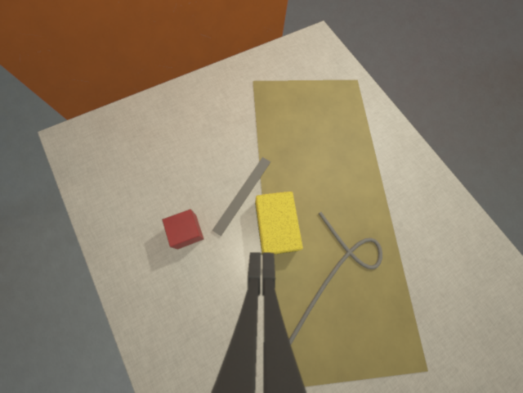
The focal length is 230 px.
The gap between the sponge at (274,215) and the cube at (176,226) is 8.8 cm.
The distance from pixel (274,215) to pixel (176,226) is 14.3 cm.
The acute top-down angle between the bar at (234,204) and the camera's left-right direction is 58°.
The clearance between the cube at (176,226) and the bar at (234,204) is 1.6 cm.
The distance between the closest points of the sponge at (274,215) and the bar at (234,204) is 1.6 cm.
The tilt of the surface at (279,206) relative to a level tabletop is 0°.
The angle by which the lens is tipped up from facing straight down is 18°.
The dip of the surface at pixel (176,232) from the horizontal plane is 0°.
